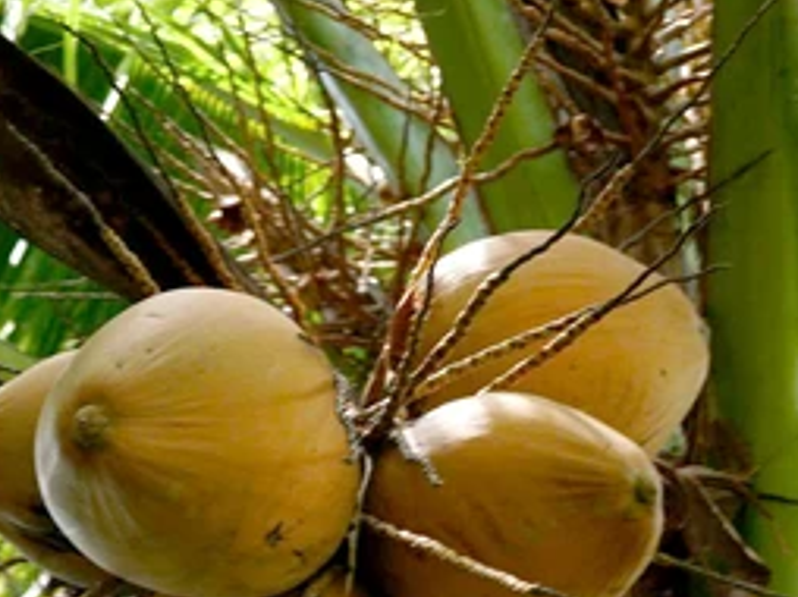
I'd like to know the width of the yellow coconut at (199, 450). Answer in m. Answer in JSON.
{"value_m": 0.17}
The yellow coconut at (199, 450) — depth? Answer in m. Answer in JSON.
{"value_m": 1.72}
Depth estimate for the brown dried leaf at (4, 120), please. Answer in m. Answer in JSON.
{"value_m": 2.10}
